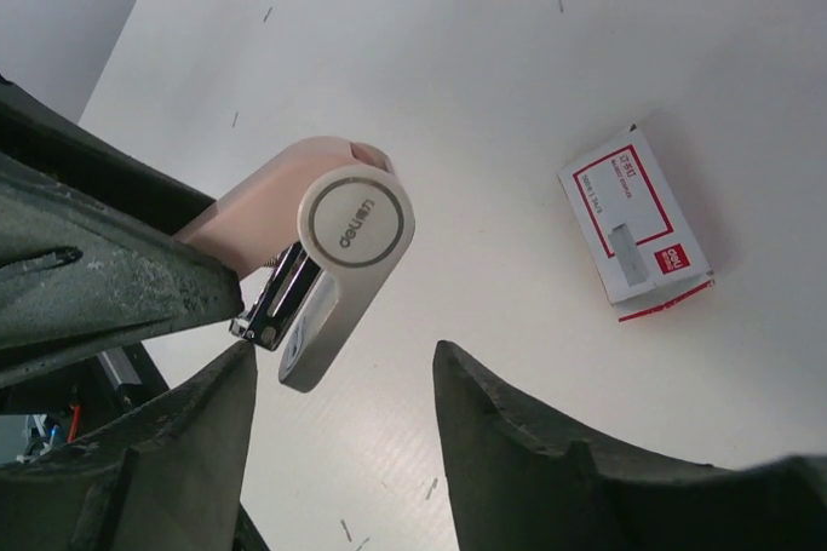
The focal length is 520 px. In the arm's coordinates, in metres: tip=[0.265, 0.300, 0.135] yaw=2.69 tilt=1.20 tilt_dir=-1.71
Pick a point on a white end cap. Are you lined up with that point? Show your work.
White end cap: at (356, 224)
Spot straight below the gripper: (344, 350)
Error right in the image ≈ 0.028 m
Error up in the image ≈ 0.024 m
Image right, in the arm's axes = (cos(yaw), sin(yaw)) = (cos(2.69), sin(2.69)) = (-0.900, 0.436)
Image up, in the arm's axes = (-sin(yaw), cos(yaw)) = (-0.436, -0.900)
Move = error right × image right + error up × image up = 0.028 × (-0.900, 0.436) + 0.024 × (-0.436, -0.900) = (-0.036, -0.009) m
Goal = tip + move = (0.265, 0.300) + (-0.036, -0.009) = (0.229, 0.291) m
Distance to move = √((-0.036)² + (-0.009)²) = 0.037 m
Lined up (within 0.02 m)? 0.037 ≥ 0.02, so no
